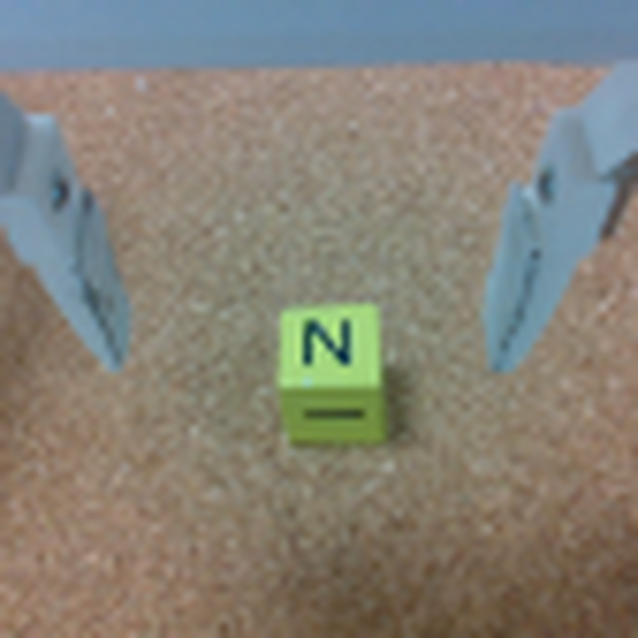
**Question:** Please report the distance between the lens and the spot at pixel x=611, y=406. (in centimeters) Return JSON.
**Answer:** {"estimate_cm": 28.4}

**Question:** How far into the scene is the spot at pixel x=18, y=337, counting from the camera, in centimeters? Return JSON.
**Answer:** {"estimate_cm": 32.6}

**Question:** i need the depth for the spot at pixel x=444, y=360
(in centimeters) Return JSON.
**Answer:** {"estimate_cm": 30.3}

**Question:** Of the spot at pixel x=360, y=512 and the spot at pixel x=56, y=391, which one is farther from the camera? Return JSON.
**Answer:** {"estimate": "spot at pixel x=56, y=391"}

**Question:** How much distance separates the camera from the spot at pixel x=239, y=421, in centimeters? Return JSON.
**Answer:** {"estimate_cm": 29.1}

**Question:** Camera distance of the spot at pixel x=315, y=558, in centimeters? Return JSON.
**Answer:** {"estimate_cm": 25.5}

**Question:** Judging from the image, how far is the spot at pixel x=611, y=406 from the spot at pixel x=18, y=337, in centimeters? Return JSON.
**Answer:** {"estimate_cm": 23.0}

